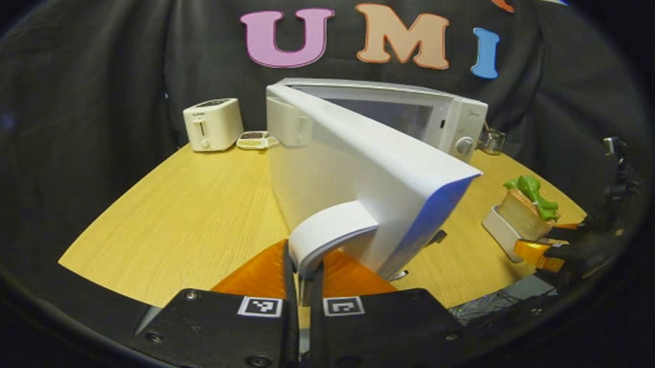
depth at the door handle near (330, 232) = 11.1 cm
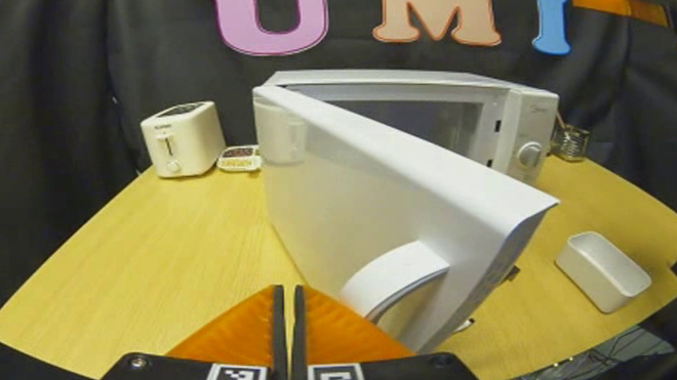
depth at the curved handle near (396, 277) = 13.0 cm
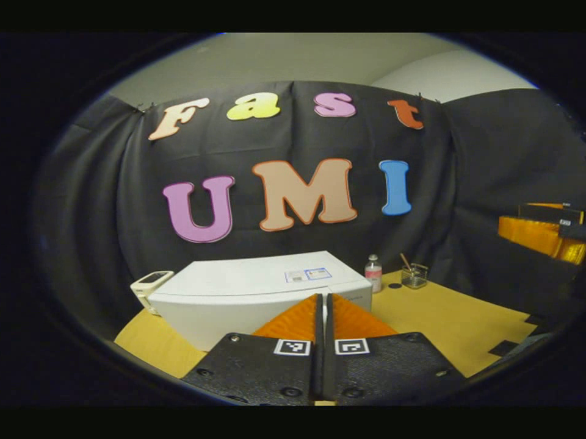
depth at point (157, 211) = 60.3 cm
